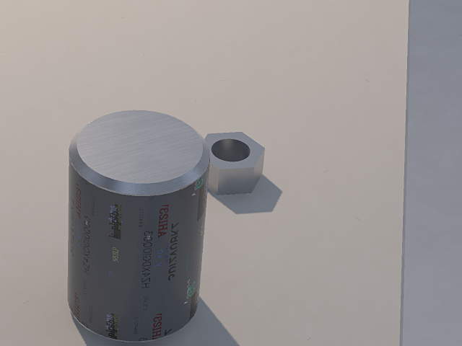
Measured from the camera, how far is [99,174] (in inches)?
29.57

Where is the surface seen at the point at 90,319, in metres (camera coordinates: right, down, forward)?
(-0.077, 0.080, 0.806)

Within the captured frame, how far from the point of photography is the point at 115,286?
0.784 metres

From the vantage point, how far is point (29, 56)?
3.407ft

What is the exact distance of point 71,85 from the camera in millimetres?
1013

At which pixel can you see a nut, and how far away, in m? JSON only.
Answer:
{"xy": [234, 163], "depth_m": 0.919}

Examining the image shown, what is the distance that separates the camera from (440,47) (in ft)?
9.209

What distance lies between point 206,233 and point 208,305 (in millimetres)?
66

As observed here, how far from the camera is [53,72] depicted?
102.4 centimetres

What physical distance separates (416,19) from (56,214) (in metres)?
2.070

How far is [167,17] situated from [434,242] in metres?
1.306

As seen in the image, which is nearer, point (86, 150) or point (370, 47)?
point (86, 150)

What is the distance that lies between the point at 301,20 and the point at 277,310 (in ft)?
1.074

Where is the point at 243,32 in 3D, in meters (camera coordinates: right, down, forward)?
(0.009, -0.103, 1.086)

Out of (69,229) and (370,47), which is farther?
(370,47)

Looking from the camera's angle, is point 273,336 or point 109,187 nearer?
point 109,187

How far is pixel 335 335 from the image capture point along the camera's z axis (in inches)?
32.64

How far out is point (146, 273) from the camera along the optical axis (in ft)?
2.553
